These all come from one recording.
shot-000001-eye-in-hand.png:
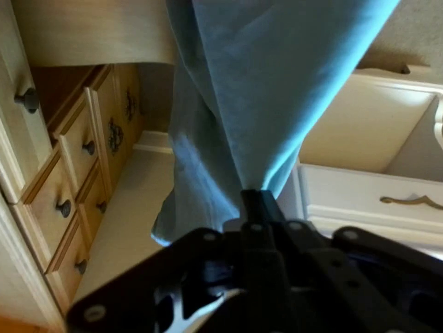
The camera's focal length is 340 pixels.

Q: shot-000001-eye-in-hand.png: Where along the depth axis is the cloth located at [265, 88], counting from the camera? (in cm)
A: 15.1
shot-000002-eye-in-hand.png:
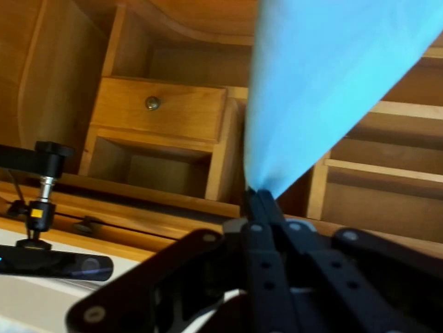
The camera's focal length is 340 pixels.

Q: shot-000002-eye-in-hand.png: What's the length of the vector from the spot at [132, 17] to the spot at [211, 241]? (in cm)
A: 55.8
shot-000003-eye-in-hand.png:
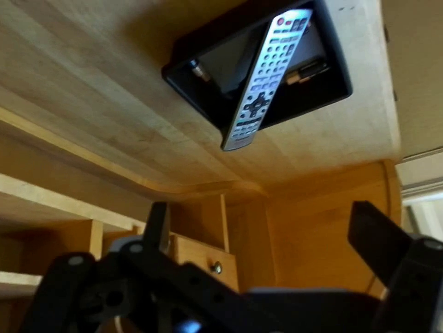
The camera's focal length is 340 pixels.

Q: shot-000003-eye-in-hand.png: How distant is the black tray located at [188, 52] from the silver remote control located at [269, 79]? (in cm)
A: 9.8
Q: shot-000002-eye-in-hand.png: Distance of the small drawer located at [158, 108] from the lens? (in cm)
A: 50.0
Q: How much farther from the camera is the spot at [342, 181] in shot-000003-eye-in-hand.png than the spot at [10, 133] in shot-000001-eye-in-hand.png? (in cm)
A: 36.0
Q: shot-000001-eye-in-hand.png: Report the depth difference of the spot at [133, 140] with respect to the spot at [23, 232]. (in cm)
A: 62.5
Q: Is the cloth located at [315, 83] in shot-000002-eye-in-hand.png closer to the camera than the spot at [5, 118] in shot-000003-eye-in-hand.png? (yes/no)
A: yes
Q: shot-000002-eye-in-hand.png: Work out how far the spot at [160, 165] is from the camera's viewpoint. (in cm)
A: 62.3
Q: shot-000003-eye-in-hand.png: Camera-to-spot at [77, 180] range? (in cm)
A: 55.8
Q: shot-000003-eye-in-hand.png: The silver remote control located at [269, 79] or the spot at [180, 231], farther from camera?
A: spot at [180, 231]
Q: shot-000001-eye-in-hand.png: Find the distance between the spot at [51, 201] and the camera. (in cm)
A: 54.4
